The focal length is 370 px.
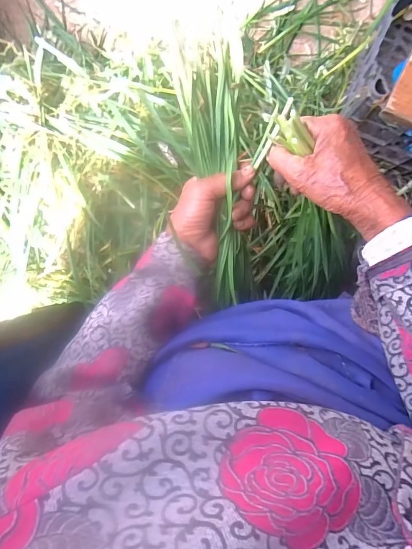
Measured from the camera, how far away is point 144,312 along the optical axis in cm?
36.1

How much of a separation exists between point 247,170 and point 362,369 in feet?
0.729

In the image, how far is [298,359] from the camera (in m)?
0.325

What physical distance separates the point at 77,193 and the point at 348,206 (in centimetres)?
37.6

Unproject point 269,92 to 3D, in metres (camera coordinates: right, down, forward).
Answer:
(0.124, -0.354, 0.714)

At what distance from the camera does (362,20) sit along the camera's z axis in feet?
2.555

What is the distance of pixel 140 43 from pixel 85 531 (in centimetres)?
91.1

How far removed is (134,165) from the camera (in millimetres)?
559

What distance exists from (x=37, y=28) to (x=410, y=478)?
104.7cm

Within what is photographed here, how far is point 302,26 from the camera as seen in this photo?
791 millimetres

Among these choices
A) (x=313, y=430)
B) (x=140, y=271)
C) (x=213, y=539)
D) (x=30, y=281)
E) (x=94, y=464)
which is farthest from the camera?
(x=30, y=281)

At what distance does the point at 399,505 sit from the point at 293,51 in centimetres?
85.9

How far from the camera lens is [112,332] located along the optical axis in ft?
1.182

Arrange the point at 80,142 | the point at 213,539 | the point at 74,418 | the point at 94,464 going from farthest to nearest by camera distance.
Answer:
the point at 80,142 > the point at 74,418 > the point at 94,464 > the point at 213,539

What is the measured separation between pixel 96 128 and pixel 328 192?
0.382 metres

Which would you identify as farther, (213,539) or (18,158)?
(18,158)

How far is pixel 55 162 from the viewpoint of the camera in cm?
53.4

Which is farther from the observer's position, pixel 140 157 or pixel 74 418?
pixel 140 157

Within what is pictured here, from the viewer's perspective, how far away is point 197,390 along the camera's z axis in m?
0.319

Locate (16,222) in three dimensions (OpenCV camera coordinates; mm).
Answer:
(-298, -82, 576)

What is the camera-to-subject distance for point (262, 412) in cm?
21.4

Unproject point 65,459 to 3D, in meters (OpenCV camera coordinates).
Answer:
(-0.070, 0.092, 0.182)

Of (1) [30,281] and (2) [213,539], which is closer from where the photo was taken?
(2) [213,539]
